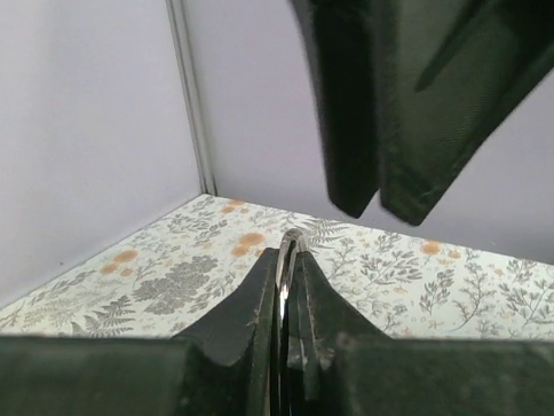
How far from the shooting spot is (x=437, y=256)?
26.70 inches

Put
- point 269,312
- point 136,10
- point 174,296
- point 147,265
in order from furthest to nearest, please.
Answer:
point 136,10 > point 147,265 > point 174,296 > point 269,312

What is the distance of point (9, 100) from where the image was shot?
670 millimetres

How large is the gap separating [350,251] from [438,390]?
2.283 feet

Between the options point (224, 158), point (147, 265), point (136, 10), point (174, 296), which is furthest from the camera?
point (224, 158)

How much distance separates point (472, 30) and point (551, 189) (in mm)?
633

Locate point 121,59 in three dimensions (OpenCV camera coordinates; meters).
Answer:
(-0.280, -0.269, 0.811)

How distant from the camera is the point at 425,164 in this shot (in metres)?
0.114

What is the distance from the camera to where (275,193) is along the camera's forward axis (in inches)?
37.01

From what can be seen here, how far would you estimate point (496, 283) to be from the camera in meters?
0.601

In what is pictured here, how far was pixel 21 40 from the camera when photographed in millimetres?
669

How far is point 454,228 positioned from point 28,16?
0.750 meters

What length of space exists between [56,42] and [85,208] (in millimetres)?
277

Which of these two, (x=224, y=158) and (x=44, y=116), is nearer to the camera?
(x=44, y=116)

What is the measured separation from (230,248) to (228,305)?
679mm

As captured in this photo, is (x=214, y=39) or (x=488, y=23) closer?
(x=488, y=23)

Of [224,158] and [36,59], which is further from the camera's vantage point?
[224,158]

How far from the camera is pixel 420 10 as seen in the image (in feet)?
0.356

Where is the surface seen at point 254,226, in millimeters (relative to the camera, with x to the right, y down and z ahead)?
(-41, 34, 832)

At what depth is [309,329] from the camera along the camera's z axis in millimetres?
83

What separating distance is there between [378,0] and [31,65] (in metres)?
0.722

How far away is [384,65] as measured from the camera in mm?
110

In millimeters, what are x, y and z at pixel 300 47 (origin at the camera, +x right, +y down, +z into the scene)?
(41, -279, 773)
